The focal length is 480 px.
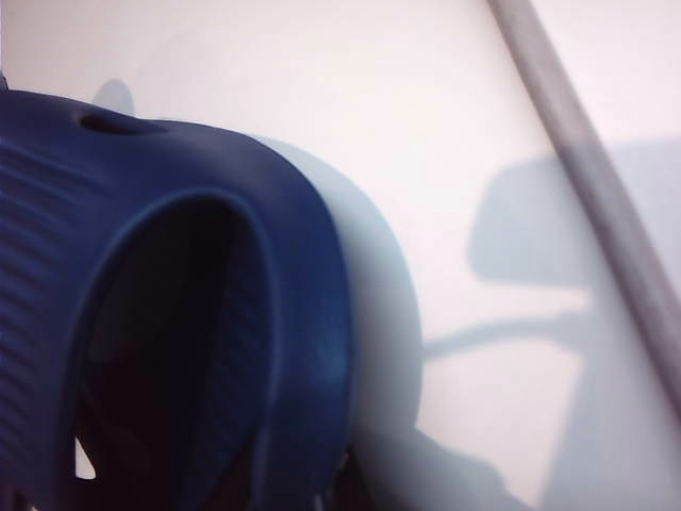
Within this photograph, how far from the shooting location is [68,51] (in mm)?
338

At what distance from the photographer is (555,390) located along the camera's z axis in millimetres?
89

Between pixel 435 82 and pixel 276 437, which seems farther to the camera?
pixel 435 82

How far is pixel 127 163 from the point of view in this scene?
11.4cm

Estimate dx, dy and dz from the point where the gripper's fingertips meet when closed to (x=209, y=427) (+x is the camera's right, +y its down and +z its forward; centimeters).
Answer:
(-2.6, 0.7, 2.7)

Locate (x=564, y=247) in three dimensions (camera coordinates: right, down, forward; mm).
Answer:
(41, -1, 92)

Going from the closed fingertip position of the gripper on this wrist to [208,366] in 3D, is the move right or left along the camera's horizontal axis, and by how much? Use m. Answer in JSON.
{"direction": "left", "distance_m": 0.026}

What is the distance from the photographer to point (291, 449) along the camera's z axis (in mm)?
88

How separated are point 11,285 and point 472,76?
0.116m

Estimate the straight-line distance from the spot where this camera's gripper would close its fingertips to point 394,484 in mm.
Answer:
29

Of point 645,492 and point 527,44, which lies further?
point 527,44

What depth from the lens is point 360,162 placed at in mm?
131

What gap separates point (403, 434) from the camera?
0.110 m

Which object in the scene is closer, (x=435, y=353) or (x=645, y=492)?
(x=645, y=492)

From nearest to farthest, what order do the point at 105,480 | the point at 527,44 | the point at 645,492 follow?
the point at 645,492
the point at 527,44
the point at 105,480

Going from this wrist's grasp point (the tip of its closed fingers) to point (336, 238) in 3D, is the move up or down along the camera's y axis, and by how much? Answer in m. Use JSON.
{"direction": "up", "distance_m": 0.041}

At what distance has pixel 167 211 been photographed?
4.26 inches

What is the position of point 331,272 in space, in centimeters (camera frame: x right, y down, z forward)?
(-0.3, 0.4, 10.6)

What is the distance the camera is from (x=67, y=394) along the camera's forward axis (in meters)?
0.103

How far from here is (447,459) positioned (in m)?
0.102

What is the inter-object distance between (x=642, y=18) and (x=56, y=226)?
12.7 centimetres

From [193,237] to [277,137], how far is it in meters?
0.052

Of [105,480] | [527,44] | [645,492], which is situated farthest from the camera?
[105,480]

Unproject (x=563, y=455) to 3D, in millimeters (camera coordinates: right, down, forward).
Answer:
(39, 36, 87)

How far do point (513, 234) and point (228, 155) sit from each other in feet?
0.250

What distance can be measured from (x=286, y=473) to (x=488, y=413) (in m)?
0.042

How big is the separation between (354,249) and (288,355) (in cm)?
4.1
